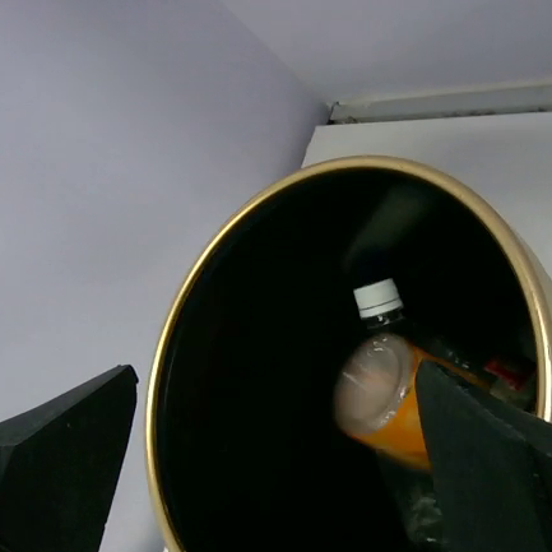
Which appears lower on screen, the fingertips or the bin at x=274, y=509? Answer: The bin at x=274, y=509.
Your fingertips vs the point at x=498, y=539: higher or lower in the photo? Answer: Higher.
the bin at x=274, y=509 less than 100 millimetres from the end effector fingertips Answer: No.
